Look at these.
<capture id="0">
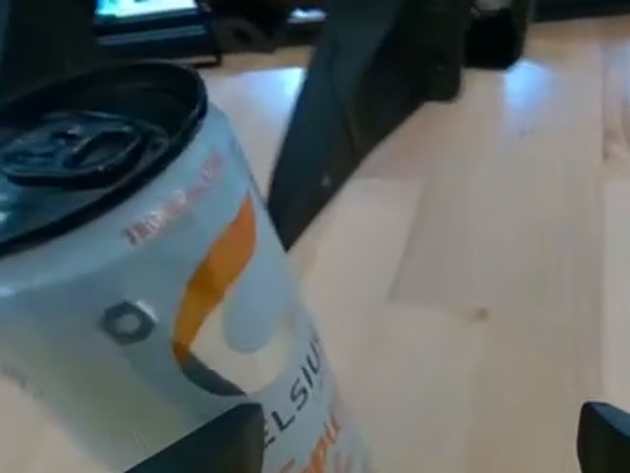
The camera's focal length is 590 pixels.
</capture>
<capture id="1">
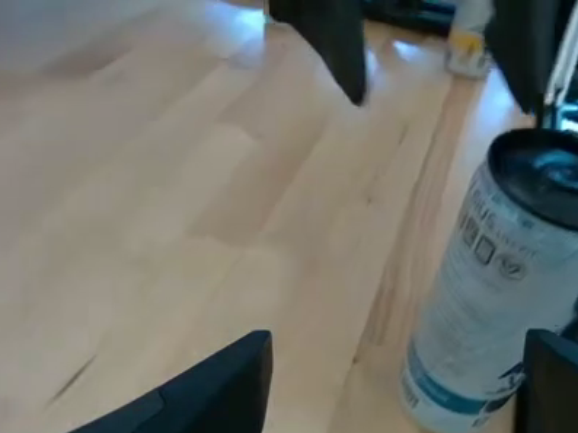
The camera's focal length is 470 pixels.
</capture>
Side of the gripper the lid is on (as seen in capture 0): left
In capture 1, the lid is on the right.
